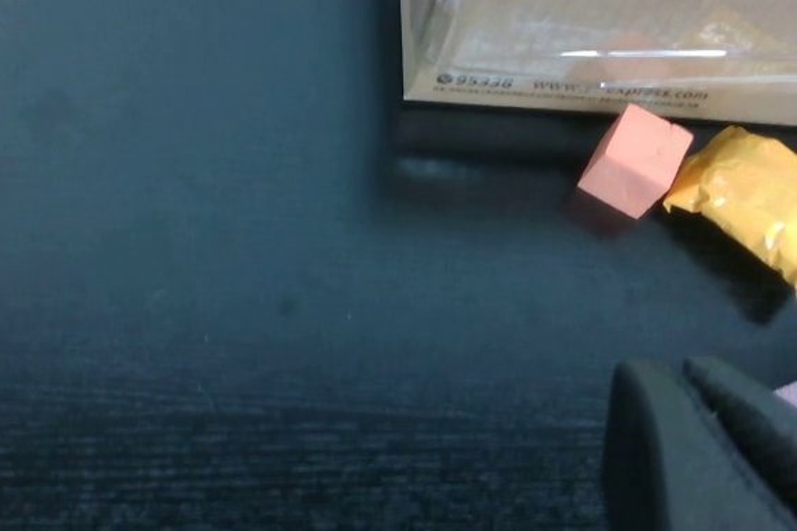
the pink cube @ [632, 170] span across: 4 centimeters
